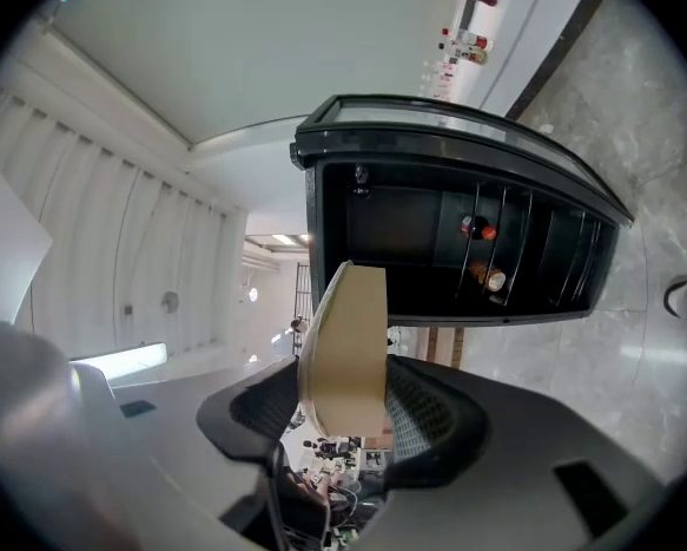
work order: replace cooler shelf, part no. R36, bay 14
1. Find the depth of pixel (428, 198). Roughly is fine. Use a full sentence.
From the viewpoint of this photo, pixel (428, 198) is 24 in away.
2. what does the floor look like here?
it's a grey, shiny tiled floor with a marbled look.
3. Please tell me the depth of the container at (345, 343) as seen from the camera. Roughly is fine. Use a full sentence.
The container at (345, 343) lies at roughly 4 in from the camera.
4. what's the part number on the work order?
it's R36
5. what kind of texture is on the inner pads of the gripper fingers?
they have a grid-like, perforated mesh texture.
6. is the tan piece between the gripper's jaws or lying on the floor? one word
between
